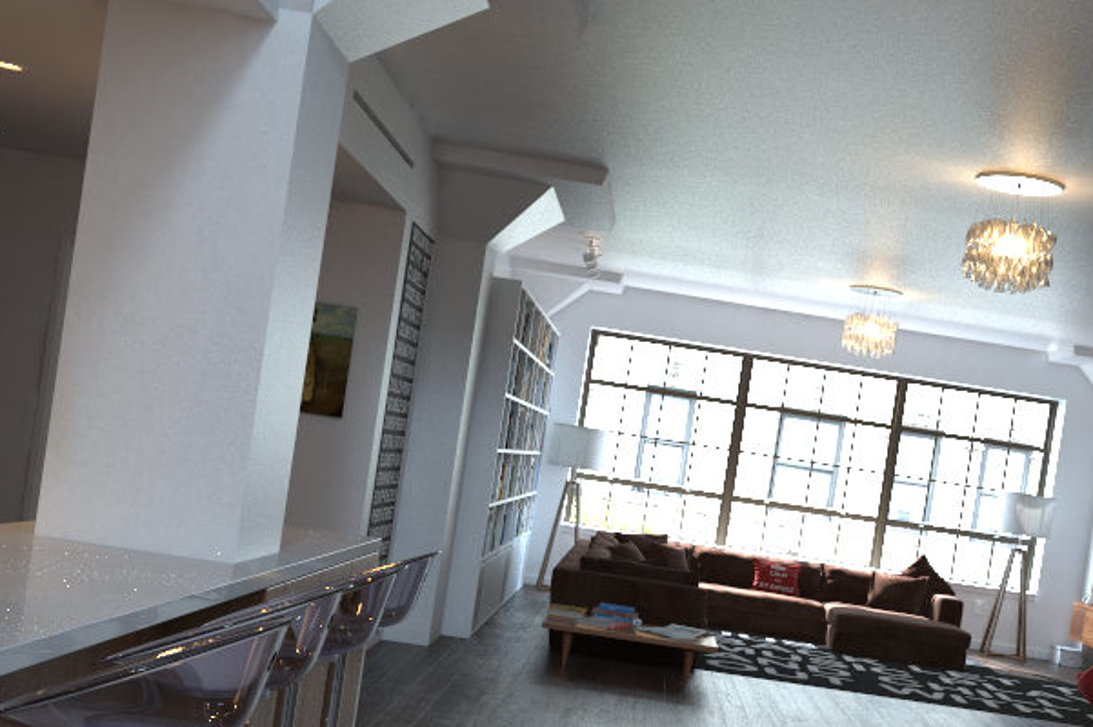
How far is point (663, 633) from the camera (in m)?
10.295
